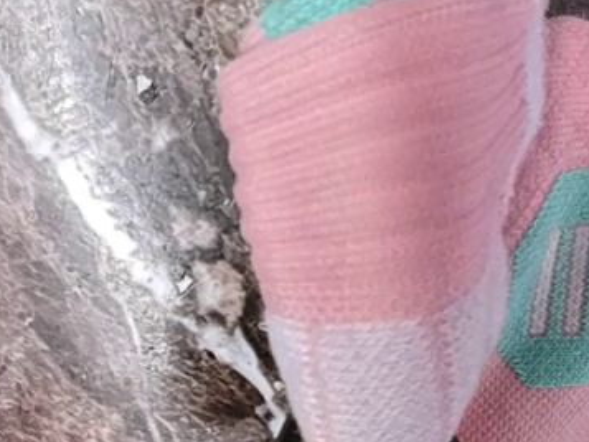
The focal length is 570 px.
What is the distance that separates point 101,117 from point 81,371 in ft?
0.188

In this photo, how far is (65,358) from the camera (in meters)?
0.121

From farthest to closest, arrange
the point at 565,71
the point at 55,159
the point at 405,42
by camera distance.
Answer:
1. the point at 55,159
2. the point at 565,71
3. the point at 405,42

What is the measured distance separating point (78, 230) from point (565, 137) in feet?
0.326

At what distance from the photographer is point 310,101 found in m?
0.056

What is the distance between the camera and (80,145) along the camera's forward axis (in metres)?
0.112

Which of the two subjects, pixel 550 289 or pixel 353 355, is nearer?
pixel 353 355

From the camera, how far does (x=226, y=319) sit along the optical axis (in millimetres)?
120

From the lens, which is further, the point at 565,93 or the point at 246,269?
the point at 246,269

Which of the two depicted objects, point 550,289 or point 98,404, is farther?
point 98,404

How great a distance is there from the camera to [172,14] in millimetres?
108

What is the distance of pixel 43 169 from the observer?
0.372 feet

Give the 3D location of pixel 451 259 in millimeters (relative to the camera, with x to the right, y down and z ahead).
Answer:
(16, 4, 58)

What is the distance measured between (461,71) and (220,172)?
6.8cm

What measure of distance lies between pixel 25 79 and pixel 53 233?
33mm

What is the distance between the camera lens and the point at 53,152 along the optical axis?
0.113 m

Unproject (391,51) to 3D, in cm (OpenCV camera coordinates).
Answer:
(0.9, -1.6, 5.3)

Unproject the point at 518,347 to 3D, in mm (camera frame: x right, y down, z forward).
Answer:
(43, 25, 102)

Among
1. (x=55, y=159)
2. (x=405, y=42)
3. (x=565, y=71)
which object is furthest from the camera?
(x=55, y=159)

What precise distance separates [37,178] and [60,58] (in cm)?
2.6

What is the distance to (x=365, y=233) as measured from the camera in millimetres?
56

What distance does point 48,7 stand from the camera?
10.7cm
